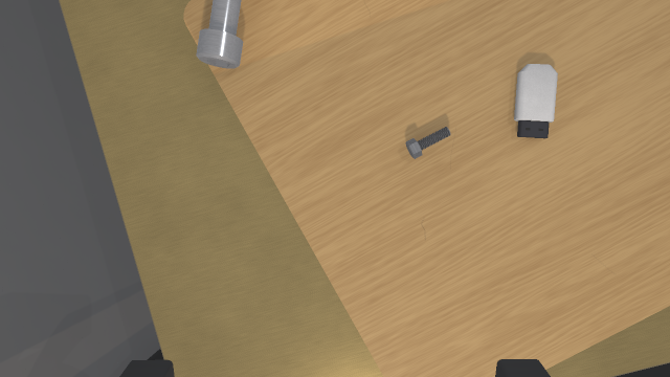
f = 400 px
How far past the fingertips, in the pointing direction, is the bolt at pixel (426, 141)? Measure in centimeters. Close to 20.9 cm.
How far across, left or right, is the bolt at pixel (426, 141) from the jaws? Measure in centimeters. I'd say 6.7 cm to the right.
Is the plug beyond where the jaws end up after a 14 cm advance along their pointing direction? True or false? True.
